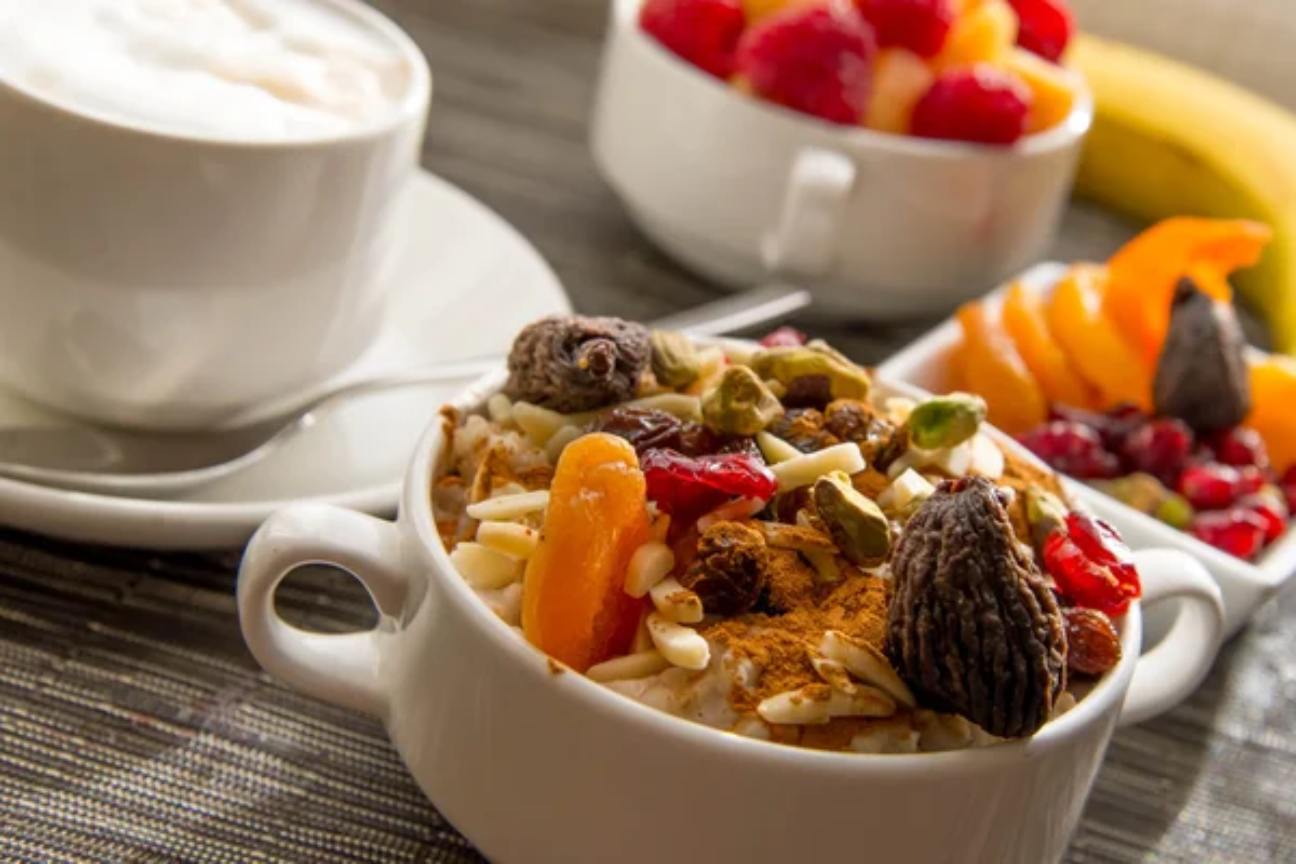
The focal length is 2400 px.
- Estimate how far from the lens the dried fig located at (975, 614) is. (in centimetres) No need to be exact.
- Around 31cm.
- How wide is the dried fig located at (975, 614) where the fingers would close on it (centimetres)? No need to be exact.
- About 2cm.
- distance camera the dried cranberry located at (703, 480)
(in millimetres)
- I'd say 337mm.
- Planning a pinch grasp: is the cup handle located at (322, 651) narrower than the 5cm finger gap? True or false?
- true
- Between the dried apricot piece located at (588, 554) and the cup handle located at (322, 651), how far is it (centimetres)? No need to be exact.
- Roughly 5cm in a straight line.
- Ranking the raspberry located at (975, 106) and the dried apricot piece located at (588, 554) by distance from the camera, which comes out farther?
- The farther one is the raspberry.
